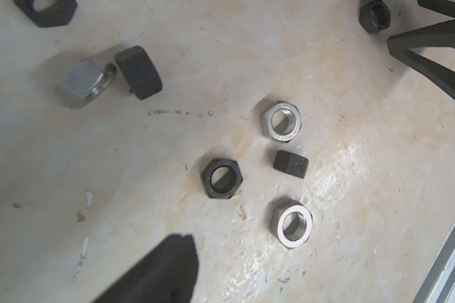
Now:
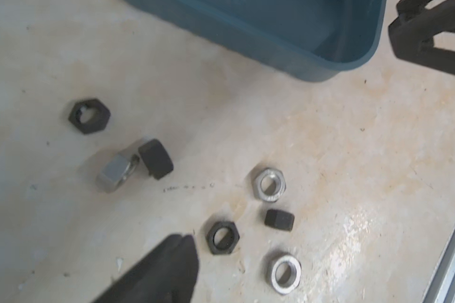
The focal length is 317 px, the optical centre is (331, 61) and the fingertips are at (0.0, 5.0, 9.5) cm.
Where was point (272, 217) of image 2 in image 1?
[284, 161]
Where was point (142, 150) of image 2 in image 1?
[120, 58]
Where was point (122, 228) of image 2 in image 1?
[92, 155]
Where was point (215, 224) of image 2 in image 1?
[213, 160]
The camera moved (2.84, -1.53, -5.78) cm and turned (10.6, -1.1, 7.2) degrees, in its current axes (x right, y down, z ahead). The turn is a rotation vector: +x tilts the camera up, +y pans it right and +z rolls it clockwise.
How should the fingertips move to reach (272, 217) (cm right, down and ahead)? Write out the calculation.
Match in image 1: (284, 161)
Lens distortion: small
Corrected for the turn = (284, 161) rotated by (-10.6, 1.1, -7.2) degrees = (304, 235)
Disparity in x = 304 - 272 = 32 px
Pixels from centre = 304 - 331 = -27 px
Depth = (focal length * move right - pixels from centre * move ahead) / disparity = (317 * 2.84 - (-27) * (-5.78)) / 32 = (900.28 - 156.06) / 32 = 744.22 / 32 = 23.3 cm
Right of the camera: about -4.3 cm
Down from the camera: about 10.7 cm
Offset = (right, down, depth) - fingertips = (-4.3, 10.7, 23.3) - (0.0, 5.0, 9.5) = (-4.3, 5.7, 13.8) cm
Would closing now pinch that exact spot? no
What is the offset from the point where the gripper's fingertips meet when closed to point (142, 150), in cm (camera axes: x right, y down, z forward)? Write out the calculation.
Match in image 1: (120, 58)
Lens distortion: small
Corrected for the turn = (120, 58) rotated by (-10.6, 1.1, -7.2) degrees = (129, 143)
Disparity in x = 129 - 142 = -13 px
Pixels from centre = 129 - 331 = -202 px
Depth = (focal length * move right - pixels from centre * move ahead) / disparity = (317 * 2.84 - (-202) * (-5.78)) / (-13) = (900.28 - 1167.56) / (-13) = -267.28 / (-13) = 20.6 cm
Right of the camera: about -12.3 cm
Down from the camera: about 5.4 cm
Offset = (right, down, depth) - fingertips = (-12.3, 5.4, 20.6) - (0.0, 5.0, 9.5) = (-12.3, 0.4, 11.1) cm
Would closing now pinch that exact spot? no
